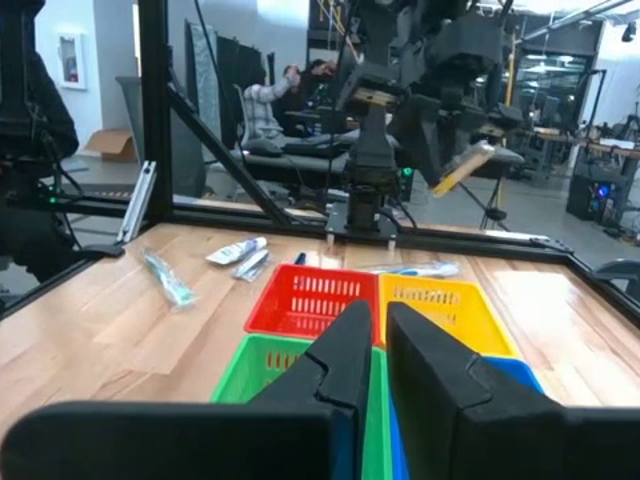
Which side should I shove the bagged nail clipper at (180,295) from, left or right, so it slides out of the frame across the closer side edge?

right

To fix the centring error on the bagged nail clipper at (180,295), should the camera be rotated left or right?

left

